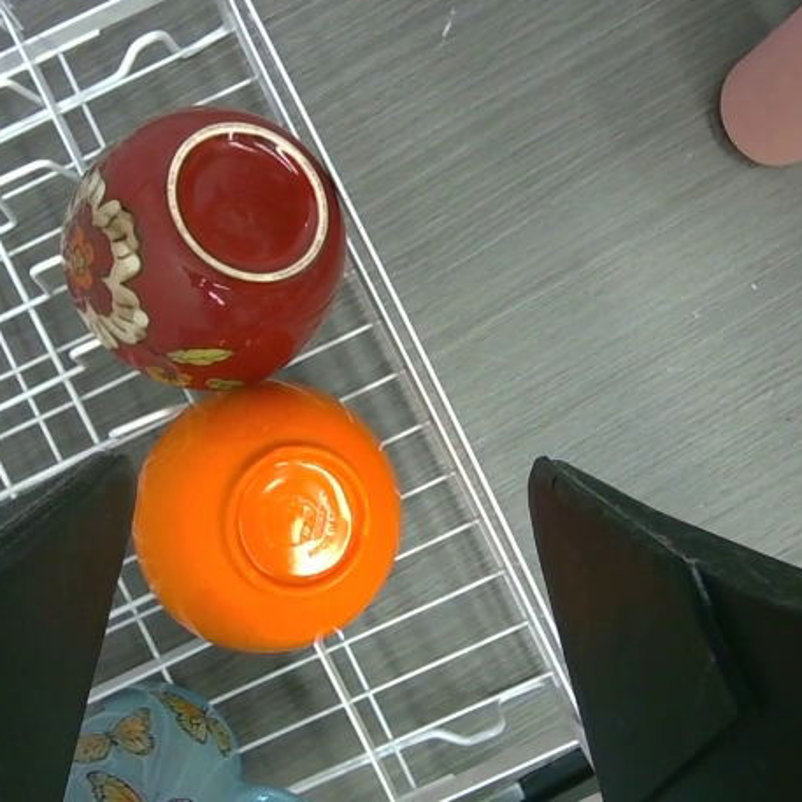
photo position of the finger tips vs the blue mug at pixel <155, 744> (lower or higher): higher
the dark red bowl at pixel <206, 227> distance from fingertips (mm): 117
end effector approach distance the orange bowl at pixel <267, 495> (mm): 48
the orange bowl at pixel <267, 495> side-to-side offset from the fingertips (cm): left by 2.5
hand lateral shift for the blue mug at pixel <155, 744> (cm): left by 7.3
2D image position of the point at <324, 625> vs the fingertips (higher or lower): lower
